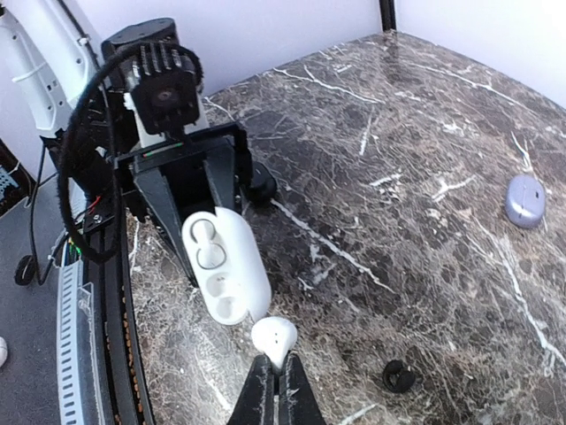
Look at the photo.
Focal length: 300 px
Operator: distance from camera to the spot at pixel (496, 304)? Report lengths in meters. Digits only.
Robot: 0.206
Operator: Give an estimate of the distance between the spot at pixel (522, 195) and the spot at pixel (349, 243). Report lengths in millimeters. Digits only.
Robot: 190
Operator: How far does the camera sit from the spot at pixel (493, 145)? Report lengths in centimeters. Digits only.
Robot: 31.7
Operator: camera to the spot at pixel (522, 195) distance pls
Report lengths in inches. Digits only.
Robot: 9.2
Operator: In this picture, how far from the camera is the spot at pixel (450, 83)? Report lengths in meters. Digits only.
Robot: 0.428
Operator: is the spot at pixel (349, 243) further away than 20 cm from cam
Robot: yep
